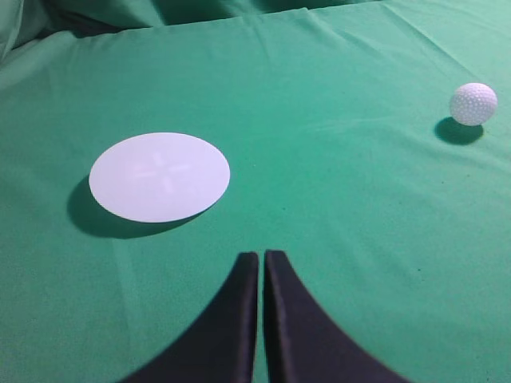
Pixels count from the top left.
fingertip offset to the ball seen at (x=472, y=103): right 190 mm, up 8 mm, forward 256 mm
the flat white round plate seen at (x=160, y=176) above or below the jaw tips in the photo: above
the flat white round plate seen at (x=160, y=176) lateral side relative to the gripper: left
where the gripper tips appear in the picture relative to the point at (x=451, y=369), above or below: above
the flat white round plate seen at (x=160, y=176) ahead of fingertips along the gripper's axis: 213 mm
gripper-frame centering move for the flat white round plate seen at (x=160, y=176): left 85 mm, down 46 mm
